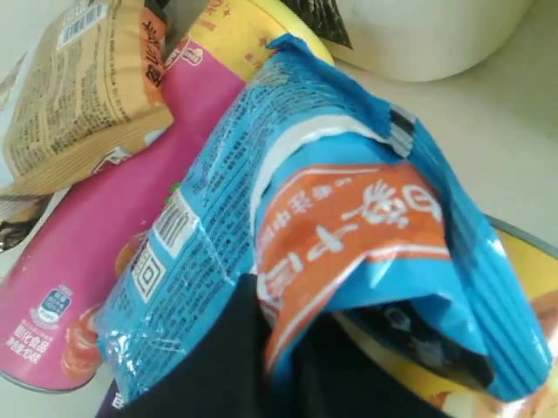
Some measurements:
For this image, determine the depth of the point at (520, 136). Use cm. ~19.8 centimetres
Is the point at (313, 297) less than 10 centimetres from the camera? Yes
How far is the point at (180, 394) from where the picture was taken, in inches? ~2.5 inches
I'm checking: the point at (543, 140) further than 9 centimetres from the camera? Yes
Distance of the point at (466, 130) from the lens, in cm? ~20.8 centimetres
